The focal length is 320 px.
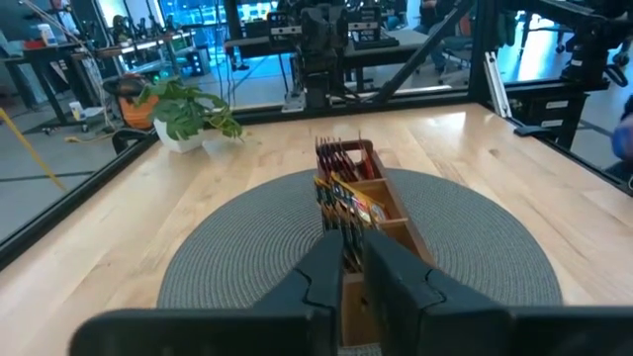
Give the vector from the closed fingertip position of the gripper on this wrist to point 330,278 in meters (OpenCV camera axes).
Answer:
(-0.008, 0.002, -0.040)

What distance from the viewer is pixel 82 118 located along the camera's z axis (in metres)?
3.556

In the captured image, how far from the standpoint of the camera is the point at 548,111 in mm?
769

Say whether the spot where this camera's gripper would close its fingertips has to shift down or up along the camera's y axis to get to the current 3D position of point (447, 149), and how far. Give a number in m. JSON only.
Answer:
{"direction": "up", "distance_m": 0.070}

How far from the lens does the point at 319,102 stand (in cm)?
74.1

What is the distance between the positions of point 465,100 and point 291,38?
44.4 cm

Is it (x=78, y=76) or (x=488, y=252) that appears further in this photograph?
(x=78, y=76)

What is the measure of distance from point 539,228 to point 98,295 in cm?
45.3

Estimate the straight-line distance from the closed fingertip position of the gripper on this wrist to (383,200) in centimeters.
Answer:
23.2

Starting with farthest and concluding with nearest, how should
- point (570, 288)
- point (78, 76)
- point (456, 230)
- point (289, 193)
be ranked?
point (78, 76) > point (289, 193) > point (456, 230) > point (570, 288)

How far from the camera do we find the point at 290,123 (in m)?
0.732

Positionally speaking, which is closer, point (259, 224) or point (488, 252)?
point (488, 252)

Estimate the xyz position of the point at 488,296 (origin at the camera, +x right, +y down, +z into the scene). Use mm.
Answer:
(139, 95, 261)

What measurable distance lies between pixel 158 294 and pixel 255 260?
94mm

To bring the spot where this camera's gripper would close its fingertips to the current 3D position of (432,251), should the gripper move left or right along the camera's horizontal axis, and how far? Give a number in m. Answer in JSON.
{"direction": "right", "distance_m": 0.101}

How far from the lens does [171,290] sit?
30.3cm

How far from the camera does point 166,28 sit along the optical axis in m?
3.252

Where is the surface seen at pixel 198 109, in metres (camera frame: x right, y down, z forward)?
(-0.231, -0.137, 0.609)

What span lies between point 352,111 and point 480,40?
1.043 ft

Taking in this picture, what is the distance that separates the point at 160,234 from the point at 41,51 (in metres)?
3.954

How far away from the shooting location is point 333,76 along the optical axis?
2.387ft

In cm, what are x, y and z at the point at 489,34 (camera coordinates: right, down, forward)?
(36.8, -31.9, 68.8)

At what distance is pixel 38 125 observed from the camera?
3.570 m

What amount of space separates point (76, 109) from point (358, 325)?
439.6 cm

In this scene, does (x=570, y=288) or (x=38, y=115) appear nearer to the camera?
(x=570, y=288)

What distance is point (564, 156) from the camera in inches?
18.38

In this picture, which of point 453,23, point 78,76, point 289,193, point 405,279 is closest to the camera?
point 405,279
